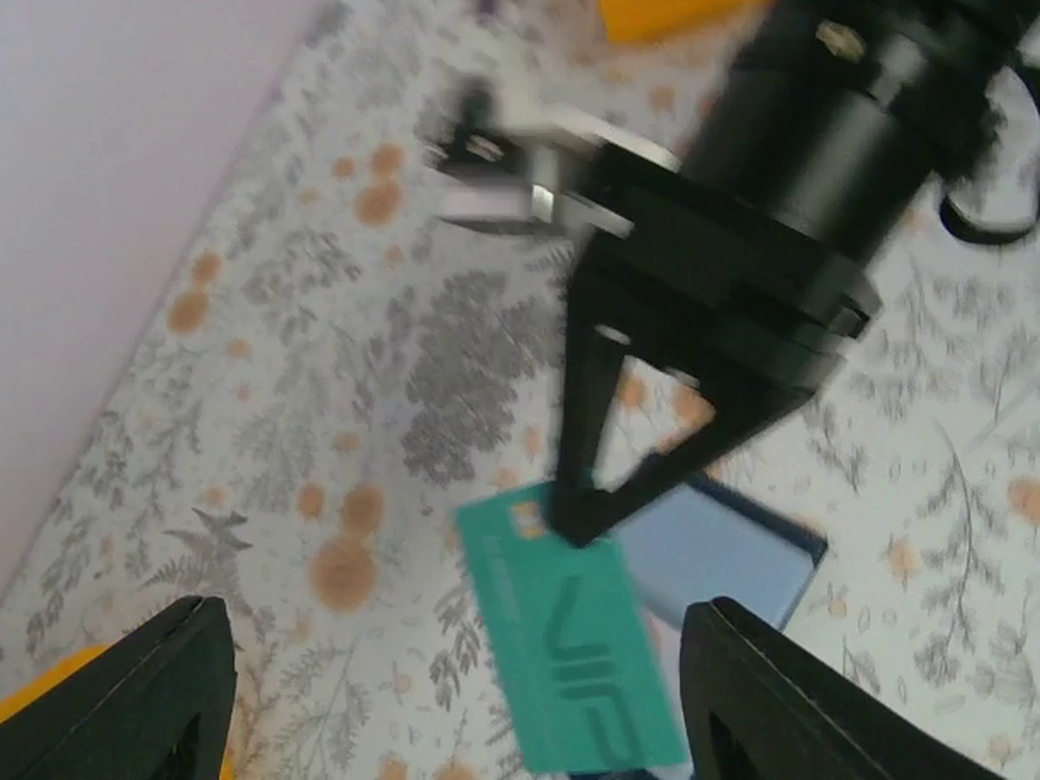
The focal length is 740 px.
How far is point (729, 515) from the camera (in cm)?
39.2
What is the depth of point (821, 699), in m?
0.06
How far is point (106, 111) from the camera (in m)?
0.53
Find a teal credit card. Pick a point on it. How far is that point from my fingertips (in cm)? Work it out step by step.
Where the fingertips would meet: pixel (459, 636), depth ≈ 9.5 cm
Teal credit card: pixel (580, 644), depth ≈ 21.6 cm
Forward = object depth - fingertip depth = 21.6 - 9.5 = 12.1 cm
Right of the fingertips ≈ 3.8 cm
Down from the fingertips ≈ 4.6 cm
Total distance = √(forward² + right² + down²) = √(12.1² + 3.8² + 4.6²) = 13.5 cm
